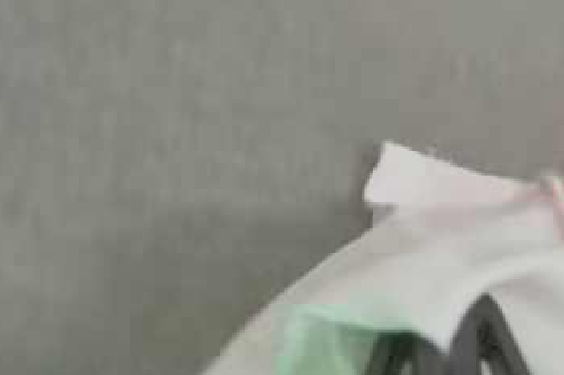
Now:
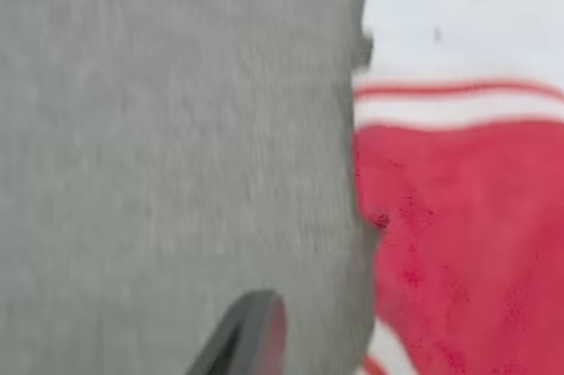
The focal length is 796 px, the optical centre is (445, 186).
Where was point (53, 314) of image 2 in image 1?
out of view
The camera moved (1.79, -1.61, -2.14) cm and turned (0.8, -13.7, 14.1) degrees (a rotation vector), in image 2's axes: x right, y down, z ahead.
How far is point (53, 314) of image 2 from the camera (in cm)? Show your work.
Same point in image 1: out of view, so can't triangulate
Depth ~ 16.4 cm
